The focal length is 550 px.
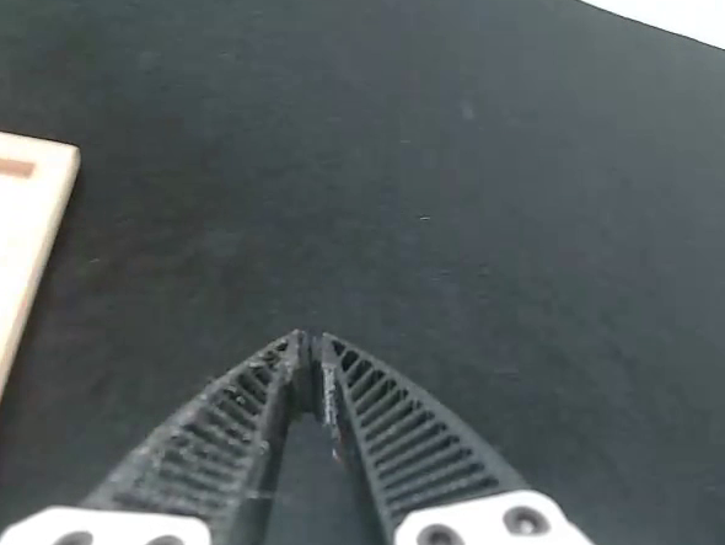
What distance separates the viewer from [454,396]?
0.200 metres

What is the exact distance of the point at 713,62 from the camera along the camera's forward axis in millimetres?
388

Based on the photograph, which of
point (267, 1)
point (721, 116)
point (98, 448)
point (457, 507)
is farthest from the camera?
point (721, 116)

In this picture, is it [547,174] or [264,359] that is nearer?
[264,359]

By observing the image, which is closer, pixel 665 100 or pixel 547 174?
pixel 547 174

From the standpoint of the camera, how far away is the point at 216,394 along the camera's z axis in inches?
4.19

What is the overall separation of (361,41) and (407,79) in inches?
1.33

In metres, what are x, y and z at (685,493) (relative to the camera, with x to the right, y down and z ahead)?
(0.119, 0.082, 0.203)

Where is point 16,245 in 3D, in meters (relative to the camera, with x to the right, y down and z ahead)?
(-0.114, -0.009, 0.186)

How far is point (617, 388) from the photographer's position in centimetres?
22.1

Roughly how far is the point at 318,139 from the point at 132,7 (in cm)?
11.3

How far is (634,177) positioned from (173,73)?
0.237 meters

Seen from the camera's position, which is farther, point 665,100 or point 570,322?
point 665,100

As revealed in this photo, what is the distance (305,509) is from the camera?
0.169 m

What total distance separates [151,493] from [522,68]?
1.014 ft

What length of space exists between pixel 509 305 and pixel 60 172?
0.179m

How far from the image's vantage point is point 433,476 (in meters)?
0.089

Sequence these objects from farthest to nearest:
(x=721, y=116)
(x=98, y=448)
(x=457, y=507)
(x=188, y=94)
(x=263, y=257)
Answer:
(x=721, y=116) > (x=188, y=94) > (x=263, y=257) > (x=98, y=448) > (x=457, y=507)

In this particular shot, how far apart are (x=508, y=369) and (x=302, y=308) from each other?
0.082 metres

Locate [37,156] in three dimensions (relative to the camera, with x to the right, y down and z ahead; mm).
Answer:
(-118, -42, 205)

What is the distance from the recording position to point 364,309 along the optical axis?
0.210m

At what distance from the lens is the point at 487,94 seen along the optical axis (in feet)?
0.988

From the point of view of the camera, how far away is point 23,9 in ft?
0.816
